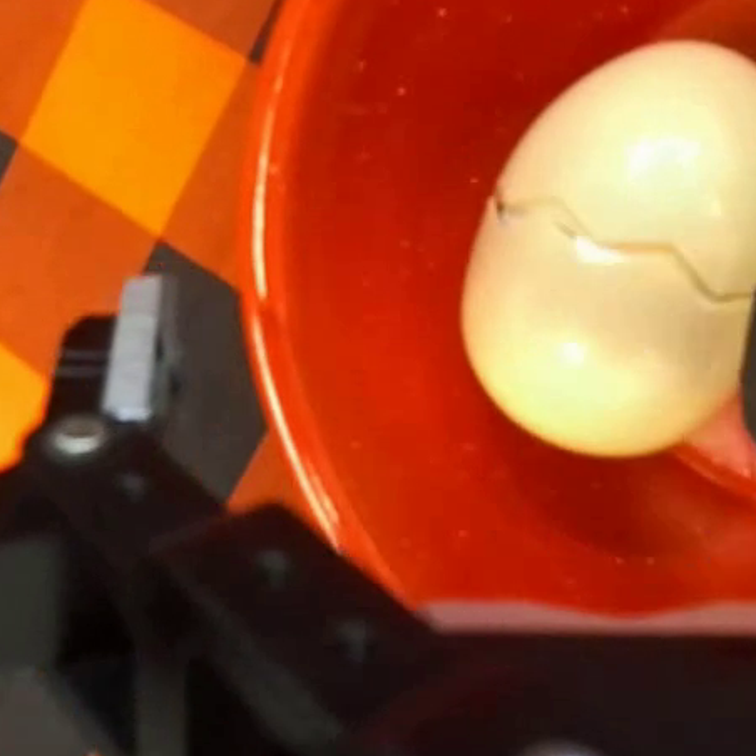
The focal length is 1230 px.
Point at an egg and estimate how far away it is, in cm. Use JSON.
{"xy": [649, 201], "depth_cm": 17.7}
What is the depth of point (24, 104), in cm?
28.5
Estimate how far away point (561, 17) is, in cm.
21.0
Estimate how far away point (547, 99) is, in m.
0.217
